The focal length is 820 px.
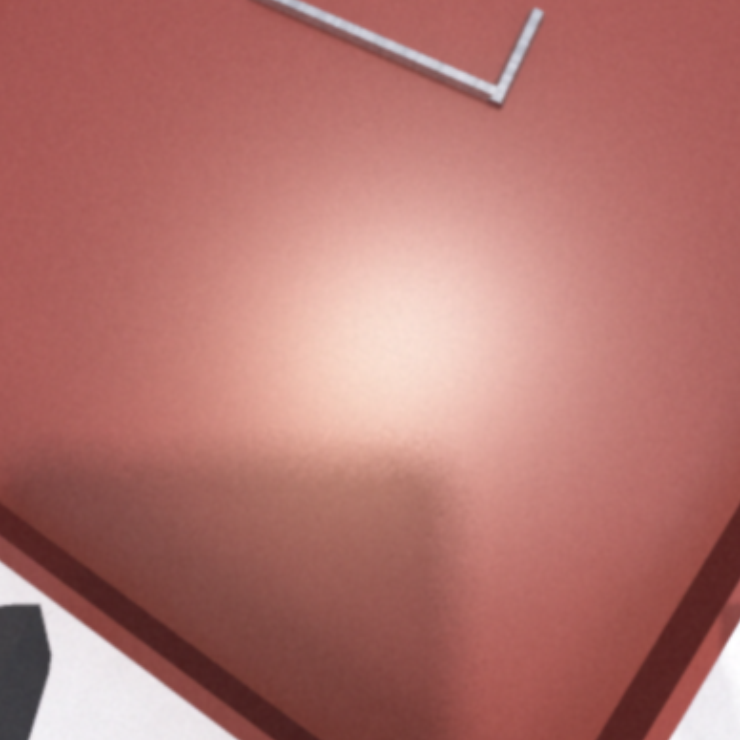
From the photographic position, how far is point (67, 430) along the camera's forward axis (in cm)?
13.9

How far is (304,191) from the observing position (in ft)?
0.47

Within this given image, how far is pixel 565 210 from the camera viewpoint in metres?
0.15

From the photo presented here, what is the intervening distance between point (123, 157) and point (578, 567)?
106 mm

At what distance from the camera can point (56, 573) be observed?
4.98 inches

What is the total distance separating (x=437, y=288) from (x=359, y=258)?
0.01m

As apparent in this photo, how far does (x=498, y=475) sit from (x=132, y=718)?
73 mm

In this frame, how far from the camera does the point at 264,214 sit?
0.14 meters

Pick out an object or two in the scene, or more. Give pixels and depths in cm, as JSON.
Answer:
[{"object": "tray", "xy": [353, 264], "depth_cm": 14.3}, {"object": "hex key", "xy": [409, 56], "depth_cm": 14.4}]

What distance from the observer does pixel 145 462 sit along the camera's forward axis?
0.14 metres

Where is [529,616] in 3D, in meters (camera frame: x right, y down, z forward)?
(0.026, 0.040, 0.140)

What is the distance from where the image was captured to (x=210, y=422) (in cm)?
14.0

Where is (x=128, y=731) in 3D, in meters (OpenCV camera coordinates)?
(-0.040, 0.060, 0.139)

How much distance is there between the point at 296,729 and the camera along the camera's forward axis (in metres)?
0.14
